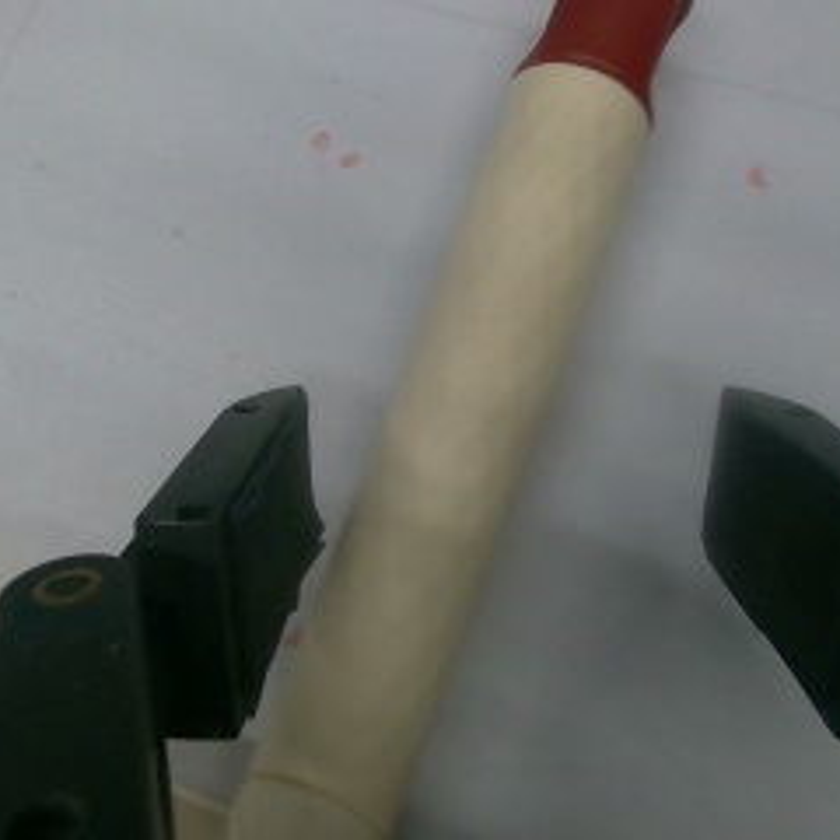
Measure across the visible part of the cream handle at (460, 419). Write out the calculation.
True span ≈ 2.1 cm
Edge pixels: (395, 395), (533, 447)
Span in pixels = √((533 − 395)² + (447 − 395)²) = 147 px
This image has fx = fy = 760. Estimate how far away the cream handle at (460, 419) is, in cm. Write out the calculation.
Depth = focal length × true span / span in pixels = 760 × 2.1 / 147 = 10.9 cm
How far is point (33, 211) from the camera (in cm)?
13.1
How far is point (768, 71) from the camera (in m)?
0.138
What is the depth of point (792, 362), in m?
0.125
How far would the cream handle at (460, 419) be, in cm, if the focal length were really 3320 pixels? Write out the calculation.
Depth = focal length × true span / span in pixels = 3320 × 2.1 / 147 = 47.4 cm
